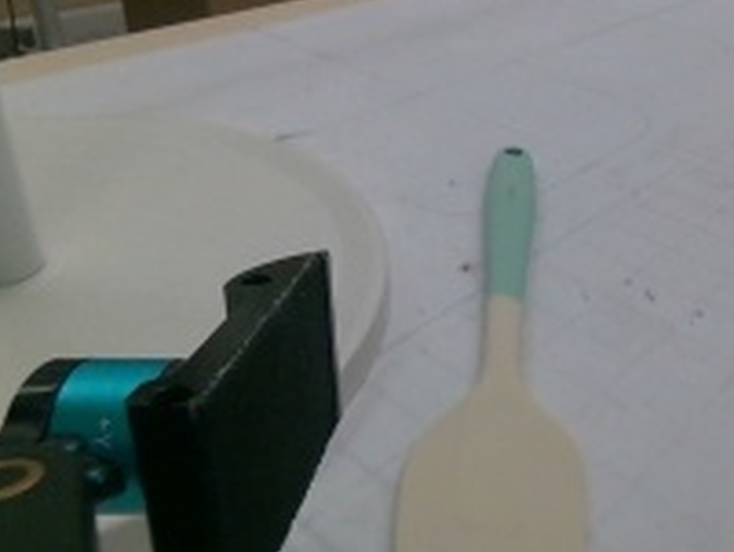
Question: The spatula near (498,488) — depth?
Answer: 7.1in

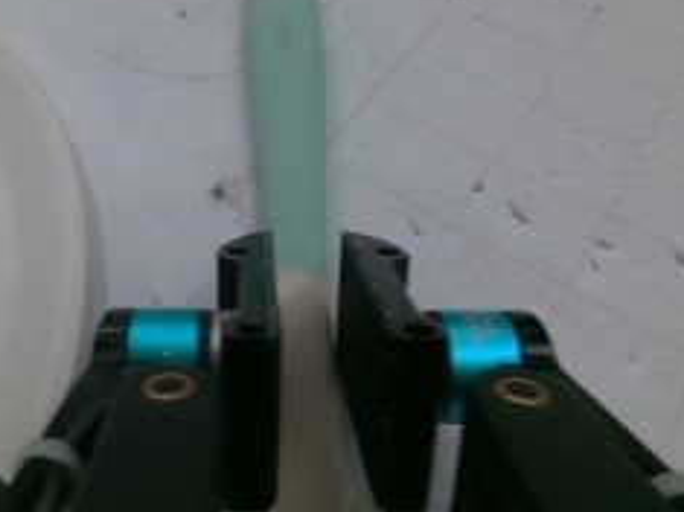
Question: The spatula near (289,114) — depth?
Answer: 5.2in

